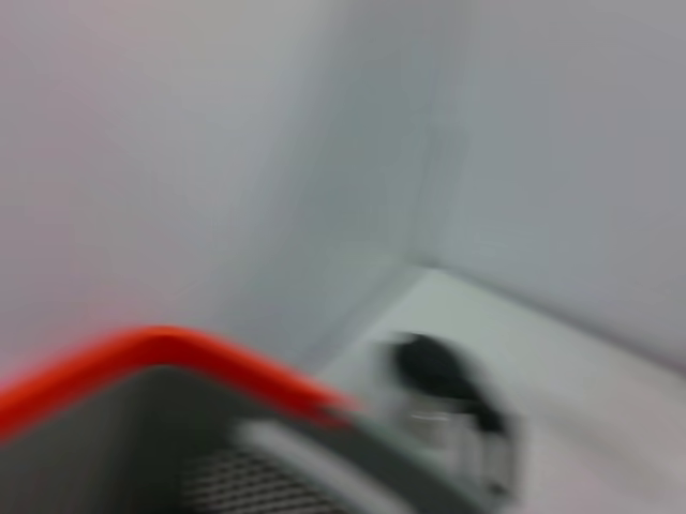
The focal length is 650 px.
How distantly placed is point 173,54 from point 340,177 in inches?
11.57

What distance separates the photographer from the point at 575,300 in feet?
2.87

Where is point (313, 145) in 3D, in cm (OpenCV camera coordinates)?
(-2.0, -10.3, 57.7)

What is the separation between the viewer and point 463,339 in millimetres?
812

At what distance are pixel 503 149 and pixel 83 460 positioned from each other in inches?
24.27

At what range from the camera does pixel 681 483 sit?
67.5 centimetres

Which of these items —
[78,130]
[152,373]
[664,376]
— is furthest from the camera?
[664,376]

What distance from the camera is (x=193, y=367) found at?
1.291 feet

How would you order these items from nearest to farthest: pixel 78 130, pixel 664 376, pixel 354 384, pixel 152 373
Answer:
pixel 78 130 → pixel 152 373 → pixel 354 384 → pixel 664 376

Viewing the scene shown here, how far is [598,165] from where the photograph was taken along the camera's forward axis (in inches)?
31.11

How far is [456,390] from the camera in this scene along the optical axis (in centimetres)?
53.4

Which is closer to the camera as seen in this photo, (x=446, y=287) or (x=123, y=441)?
(x=123, y=441)

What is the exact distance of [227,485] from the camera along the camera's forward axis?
0.42m

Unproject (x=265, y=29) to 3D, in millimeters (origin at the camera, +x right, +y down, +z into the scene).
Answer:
(-49, -160, 452)

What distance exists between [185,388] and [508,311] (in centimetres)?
59.9

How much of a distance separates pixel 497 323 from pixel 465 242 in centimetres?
12.2

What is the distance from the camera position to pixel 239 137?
0.47m

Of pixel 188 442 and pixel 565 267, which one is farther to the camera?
pixel 565 267

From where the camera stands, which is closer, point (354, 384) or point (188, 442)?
point (188, 442)

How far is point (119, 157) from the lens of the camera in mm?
376

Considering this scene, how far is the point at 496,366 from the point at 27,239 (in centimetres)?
57.7

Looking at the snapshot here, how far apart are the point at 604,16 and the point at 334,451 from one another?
1.953 ft

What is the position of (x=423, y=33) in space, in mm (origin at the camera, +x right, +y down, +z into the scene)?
(96, -249, 716)
